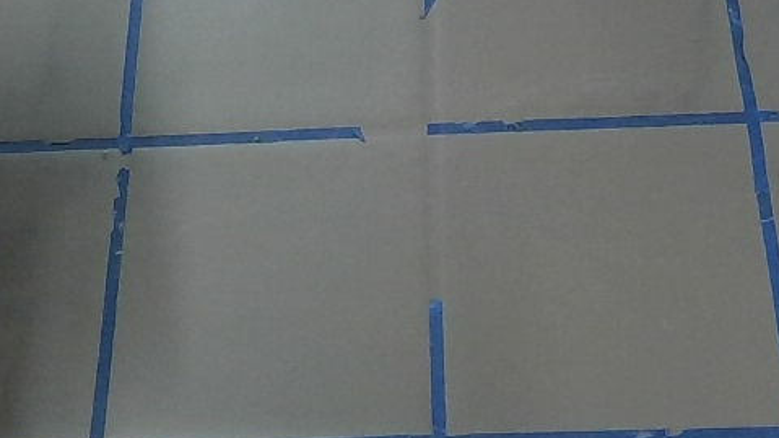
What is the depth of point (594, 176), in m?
0.863
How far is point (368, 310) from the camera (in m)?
0.829
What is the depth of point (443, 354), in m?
0.808
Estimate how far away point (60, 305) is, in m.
0.838
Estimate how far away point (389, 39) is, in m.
0.917
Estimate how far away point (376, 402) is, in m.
0.798
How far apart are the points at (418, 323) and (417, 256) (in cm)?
5.0
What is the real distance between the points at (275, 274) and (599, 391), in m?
0.248
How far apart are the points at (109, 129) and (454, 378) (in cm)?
33.7
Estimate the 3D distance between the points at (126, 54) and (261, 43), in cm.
11.1
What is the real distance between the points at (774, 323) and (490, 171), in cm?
23.2
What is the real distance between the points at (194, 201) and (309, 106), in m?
0.117
